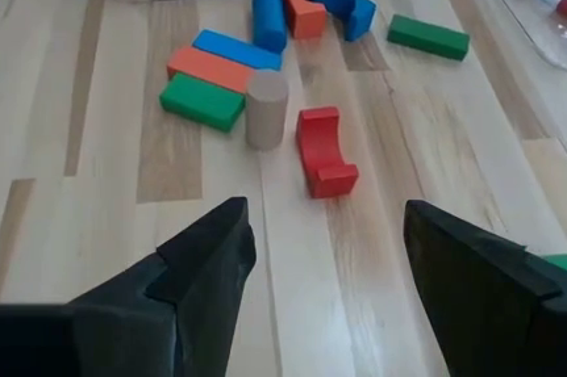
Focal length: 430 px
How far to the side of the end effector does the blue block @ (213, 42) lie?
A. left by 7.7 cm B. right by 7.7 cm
A.
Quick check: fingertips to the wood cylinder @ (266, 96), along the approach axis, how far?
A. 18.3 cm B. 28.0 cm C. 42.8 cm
A.
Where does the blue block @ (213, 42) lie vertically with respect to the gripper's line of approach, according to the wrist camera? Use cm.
Up by 0.7 cm
